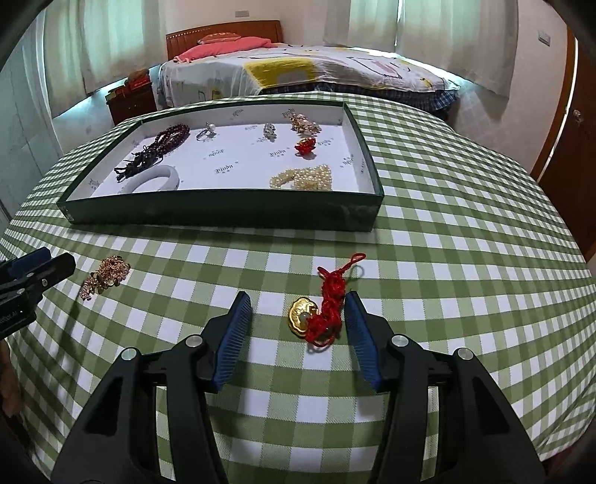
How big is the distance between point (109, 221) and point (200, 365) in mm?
187

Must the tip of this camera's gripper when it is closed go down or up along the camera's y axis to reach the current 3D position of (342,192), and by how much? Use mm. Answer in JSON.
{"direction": "up", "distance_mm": 65}

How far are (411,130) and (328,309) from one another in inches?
12.85

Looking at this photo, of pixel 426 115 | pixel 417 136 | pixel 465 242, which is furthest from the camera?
pixel 426 115

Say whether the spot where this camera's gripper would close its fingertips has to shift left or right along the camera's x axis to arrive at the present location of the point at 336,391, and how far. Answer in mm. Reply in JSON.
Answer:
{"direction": "right", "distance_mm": 18}

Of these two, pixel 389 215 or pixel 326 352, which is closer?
pixel 326 352

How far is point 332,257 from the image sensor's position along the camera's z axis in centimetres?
14.8

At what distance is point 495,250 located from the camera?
5.94 inches

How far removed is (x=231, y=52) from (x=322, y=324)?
224.2 centimetres

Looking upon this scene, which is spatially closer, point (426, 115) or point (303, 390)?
point (303, 390)

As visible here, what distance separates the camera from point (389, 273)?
139mm

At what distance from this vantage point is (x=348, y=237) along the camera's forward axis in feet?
0.52

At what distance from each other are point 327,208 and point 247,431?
136 mm

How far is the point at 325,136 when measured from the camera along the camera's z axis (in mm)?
260

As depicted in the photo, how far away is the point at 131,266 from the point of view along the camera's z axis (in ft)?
0.46

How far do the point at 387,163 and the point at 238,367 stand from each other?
9.19 inches

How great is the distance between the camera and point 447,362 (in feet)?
0.21

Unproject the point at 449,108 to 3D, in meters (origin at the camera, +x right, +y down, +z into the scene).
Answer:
(1.044, -0.914, 1.141)

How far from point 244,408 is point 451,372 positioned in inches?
3.65

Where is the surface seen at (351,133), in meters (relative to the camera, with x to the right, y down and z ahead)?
(0.058, -0.118, 0.231)

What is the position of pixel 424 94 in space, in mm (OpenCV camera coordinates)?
(649, -754, 877)

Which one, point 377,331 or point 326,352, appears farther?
point 326,352

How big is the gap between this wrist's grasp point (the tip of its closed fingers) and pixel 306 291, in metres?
0.008

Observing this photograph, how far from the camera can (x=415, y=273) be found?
139mm

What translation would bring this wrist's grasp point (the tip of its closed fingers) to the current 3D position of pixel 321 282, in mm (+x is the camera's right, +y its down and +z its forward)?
(13, -11, 7)

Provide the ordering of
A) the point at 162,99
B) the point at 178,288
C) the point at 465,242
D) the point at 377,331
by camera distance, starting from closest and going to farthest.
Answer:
the point at 377,331 < the point at 178,288 < the point at 465,242 < the point at 162,99

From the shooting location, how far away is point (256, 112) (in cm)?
27.9
